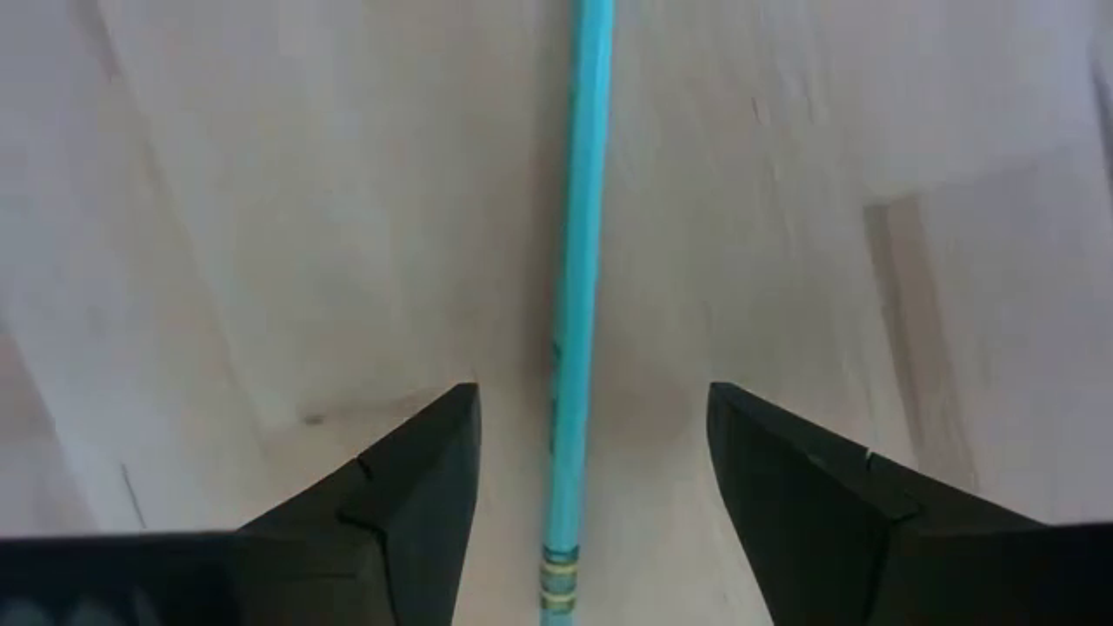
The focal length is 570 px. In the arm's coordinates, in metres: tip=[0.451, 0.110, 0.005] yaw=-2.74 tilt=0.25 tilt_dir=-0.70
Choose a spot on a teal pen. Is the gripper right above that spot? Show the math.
Teal pen: at (579, 261)
Where the gripper would land: (610, 392)
Gap right in the picture ≈ -0.007 m
Gap up in the picture ≈ 0.027 m
Picture right, in the arm's axes = (cos(yaw), sin(yaw)) = (cos(-2.74), sin(-2.74)) = (-0.920, -0.391)
Picture up, in the arm's axes = (-sin(yaw), cos(yaw)) = (0.391, -0.920)
Move = gap right × picture right + gap up × picture up = -0.007 × (-0.920, -0.391) + 0.027 × (0.391, -0.920) = (0.017, -0.022) m
Goal = tip + move = (0.451, 0.110) + (0.017, -0.022) = (0.468, 0.088) m
Length of the move = √(0.017² + (-0.022)²) = 0.028 m
Lined up (within 0.02 m)? 0.028 ≥ 0.02, so no
